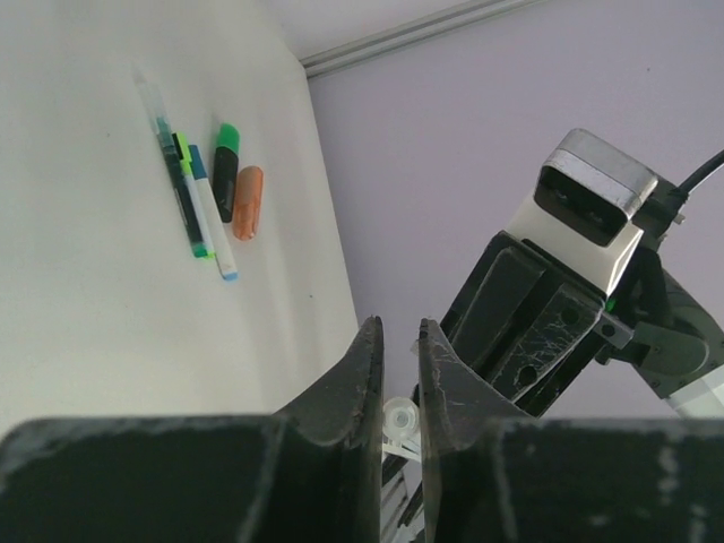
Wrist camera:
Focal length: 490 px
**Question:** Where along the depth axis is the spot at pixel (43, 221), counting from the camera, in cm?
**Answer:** That's 28.5 centimetres.

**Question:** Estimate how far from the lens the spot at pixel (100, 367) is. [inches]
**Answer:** Around 11.6 inches.

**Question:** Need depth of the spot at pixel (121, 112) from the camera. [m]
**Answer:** Its depth is about 0.370 metres.

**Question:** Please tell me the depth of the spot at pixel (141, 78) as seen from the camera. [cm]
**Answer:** 40.5 centimetres or so.

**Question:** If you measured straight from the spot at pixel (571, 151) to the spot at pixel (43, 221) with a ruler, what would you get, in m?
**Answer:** Just about 0.278 metres.

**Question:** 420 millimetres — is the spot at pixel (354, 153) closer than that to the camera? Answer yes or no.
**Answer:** no

